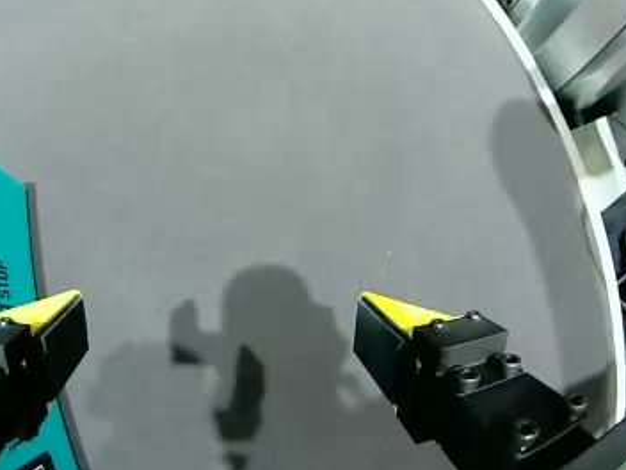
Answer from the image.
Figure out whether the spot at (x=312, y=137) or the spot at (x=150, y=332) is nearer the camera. The spot at (x=150, y=332).
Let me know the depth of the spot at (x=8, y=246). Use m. 0.220 metres.
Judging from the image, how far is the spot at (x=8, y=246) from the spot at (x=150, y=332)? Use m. 0.133 metres.
